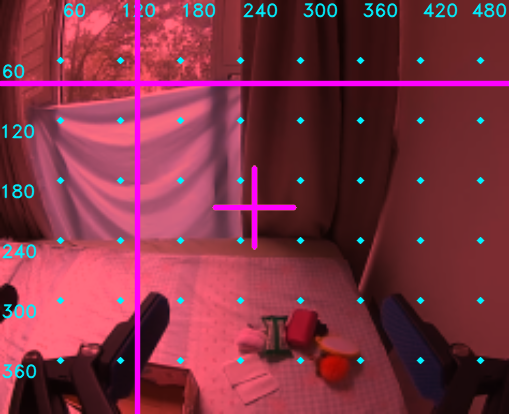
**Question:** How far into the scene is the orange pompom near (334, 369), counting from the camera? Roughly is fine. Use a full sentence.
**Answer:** The orange pompom near (334, 369) appears at a camera distance of 47 cm.

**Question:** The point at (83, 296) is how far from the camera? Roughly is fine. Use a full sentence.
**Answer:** The estimated depth of the point at (83, 296) from the camera is 71 cm.

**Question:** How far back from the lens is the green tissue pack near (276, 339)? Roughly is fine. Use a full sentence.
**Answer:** The green tissue pack near (276, 339) lies at roughly 57 cm from the camera.

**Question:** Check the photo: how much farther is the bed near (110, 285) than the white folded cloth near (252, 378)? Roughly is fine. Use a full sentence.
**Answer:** The bed near (110, 285) sits deeper in the scene than the white folded cloth near (252, 378), by 27 cm.

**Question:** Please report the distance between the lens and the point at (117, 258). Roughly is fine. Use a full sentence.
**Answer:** From where the picture was taken, the point at (117, 258) is about 89 cm away.

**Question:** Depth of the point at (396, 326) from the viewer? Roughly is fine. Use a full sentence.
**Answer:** The point at (396, 326) has a depth from the camera of 9 cm.

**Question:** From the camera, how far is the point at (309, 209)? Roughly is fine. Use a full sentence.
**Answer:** The point at (309, 209) is at a depth of 93 cm.

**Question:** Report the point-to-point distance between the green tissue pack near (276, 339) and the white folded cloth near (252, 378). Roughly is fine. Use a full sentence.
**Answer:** The distance of the green tissue pack near (276, 339) from the white folded cloth near (252, 378) is about 12 cm.

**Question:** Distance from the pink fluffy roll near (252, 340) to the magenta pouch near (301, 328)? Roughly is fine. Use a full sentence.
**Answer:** The 3D distance between the magenta pouch near (301, 328) and the pink fluffy roll near (252, 340) comes to 13 cm.

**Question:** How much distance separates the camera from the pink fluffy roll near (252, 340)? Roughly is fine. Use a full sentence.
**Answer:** The camera sees the pink fluffy roll near (252, 340) at a depth of 57 cm.

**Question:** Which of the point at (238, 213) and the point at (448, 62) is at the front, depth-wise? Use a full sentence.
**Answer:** The point at (238, 213) and the point at (448, 62) differ in depth, and the closer of them is the point at (448, 62).

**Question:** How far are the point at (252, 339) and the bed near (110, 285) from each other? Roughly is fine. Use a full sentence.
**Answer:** Measured in 3D, the distance from the point at (252, 339) to the bed near (110, 285) is 56 cm.

